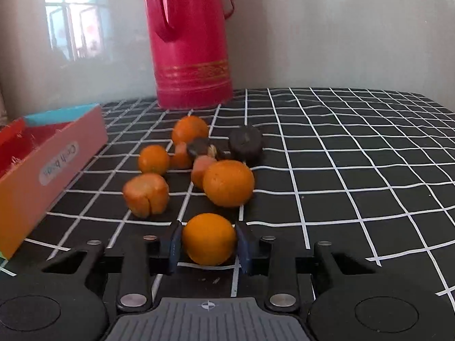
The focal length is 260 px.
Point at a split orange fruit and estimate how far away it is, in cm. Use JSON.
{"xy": [145, 194], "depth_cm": 18.8}
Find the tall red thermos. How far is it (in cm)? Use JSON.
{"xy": [190, 22], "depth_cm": 36.2}
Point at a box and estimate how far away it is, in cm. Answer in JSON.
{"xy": [17, 176], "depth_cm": 17.0}
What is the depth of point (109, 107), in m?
0.517
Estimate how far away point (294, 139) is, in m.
0.289
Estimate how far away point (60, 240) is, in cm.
17.4
